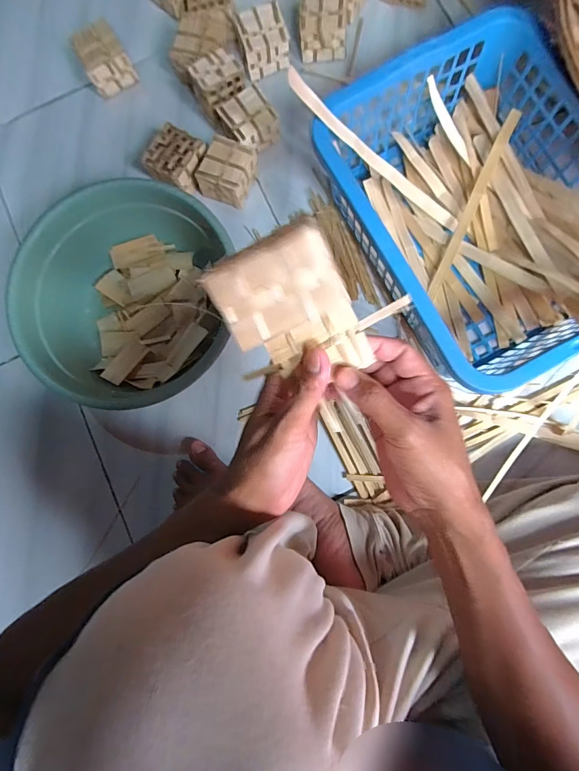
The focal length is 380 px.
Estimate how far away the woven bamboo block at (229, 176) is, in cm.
58.0
